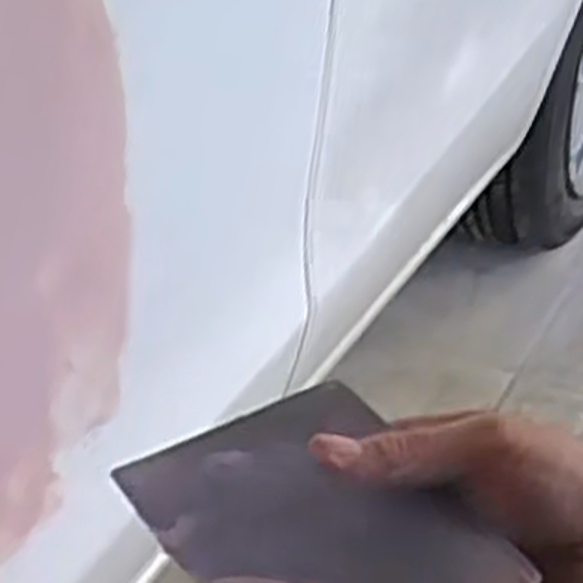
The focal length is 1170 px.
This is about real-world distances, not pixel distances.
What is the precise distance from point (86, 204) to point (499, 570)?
25.1 cm

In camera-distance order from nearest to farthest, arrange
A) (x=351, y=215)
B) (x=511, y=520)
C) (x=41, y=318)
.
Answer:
(x=511, y=520) → (x=41, y=318) → (x=351, y=215)

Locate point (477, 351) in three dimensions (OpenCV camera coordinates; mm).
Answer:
(246, 80, 1578)

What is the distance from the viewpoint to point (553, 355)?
5.175 feet

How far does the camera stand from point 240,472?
17.53 inches

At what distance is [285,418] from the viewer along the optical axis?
0.46 metres

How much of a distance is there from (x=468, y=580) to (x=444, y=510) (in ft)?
0.09

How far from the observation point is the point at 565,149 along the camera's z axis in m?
1.55

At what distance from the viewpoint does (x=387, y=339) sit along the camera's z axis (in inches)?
61.91

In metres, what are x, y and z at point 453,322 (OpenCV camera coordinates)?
(0.220, 0.044, 1.626)

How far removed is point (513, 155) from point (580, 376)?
0.32m

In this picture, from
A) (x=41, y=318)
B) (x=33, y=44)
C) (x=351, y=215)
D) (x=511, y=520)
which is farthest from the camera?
(x=351, y=215)

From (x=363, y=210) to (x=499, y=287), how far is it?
829 millimetres

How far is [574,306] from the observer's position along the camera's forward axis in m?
1.67

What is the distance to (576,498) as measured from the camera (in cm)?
42.6

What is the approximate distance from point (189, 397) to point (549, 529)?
0.39 metres

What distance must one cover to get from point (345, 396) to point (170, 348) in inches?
11.53

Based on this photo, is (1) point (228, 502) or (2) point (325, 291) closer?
(1) point (228, 502)

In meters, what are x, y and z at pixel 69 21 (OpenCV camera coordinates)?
(-0.096, -0.116, 0.499)

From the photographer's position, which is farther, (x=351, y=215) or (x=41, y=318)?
(x=351, y=215)

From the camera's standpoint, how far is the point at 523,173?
1481 millimetres

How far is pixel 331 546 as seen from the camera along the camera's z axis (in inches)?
16.71
